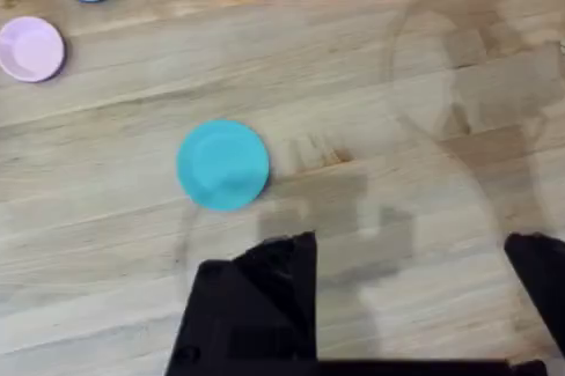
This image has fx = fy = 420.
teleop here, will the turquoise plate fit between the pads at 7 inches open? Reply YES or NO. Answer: YES.
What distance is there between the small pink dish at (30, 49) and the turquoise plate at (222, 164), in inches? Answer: About 10.8 inches apart.
